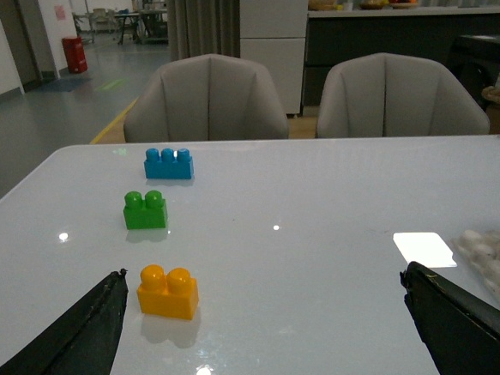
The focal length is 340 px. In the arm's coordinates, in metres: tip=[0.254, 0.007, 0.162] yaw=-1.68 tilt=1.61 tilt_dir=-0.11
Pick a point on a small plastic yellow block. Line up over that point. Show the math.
Small plastic yellow block: at (171, 295)
Where the gripper would land: below the picture
Offset right in the picture ≈ -0.066 m
Offset up in the picture ≈ 0.205 m
Picture right, in the arm's axes = (cos(yaw), sin(yaw)) = (cos(-1.68), sin(-1.68)) = (-0.109, -0.994)
Picture up, in the arm's axes = (-sin(yaw), cos(yaw)) = (0.994, -0.109)
Move = offset right * picture right + offset up * picture up = -0.066 * (-0.109, -0.994) + 0.205 * (0.994, -0.109) = (0.211, 0.043) m
New position = tip + move = (0.254, 0.007) + (0.211, 0.043) = (0.465, 0.050) m
Length of the move = sqrt(0.211^2 + 0.043^2) = 0.215 m
Lined up before moving (within 0.02 m)? 0.215 >= 0.02, so no
